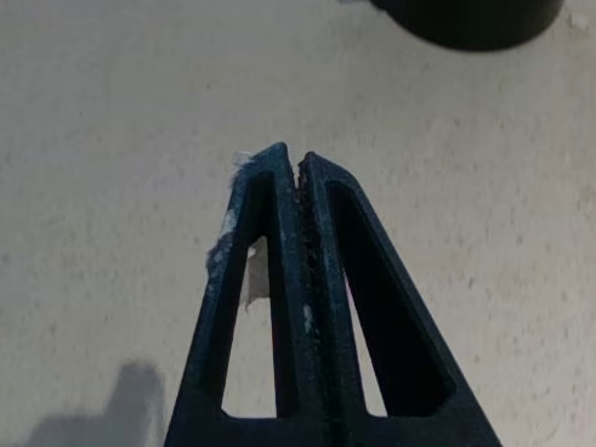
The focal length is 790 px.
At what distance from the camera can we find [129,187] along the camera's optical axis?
484 mm

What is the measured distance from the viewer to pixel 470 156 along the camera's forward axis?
0.505 m

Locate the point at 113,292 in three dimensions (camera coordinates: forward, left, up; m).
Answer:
(0.451, 0.110, -0.040)

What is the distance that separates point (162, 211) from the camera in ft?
1.564

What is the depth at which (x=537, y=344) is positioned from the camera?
0.450m

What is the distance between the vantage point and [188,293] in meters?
0.453

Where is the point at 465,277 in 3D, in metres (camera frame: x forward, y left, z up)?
(0.467, -0.096, -0.031)

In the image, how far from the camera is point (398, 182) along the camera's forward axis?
495mm

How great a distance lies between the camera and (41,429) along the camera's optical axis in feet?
1.358

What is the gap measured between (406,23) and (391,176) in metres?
0.121

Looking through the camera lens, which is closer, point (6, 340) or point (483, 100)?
point (6, 340)

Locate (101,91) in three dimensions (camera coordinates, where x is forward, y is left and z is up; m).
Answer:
(0.516, 0.135, 0.090)

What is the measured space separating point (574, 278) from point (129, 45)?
12.85 inches

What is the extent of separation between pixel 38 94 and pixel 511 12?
0.317 metres

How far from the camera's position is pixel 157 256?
0.463 m

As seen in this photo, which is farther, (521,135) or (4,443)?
(521,135)

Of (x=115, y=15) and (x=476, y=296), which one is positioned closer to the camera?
(x=476, y=296)

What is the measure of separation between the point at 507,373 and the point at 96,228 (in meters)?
0.253

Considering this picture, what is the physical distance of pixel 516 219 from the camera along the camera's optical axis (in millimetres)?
486

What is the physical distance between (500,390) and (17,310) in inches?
10.90
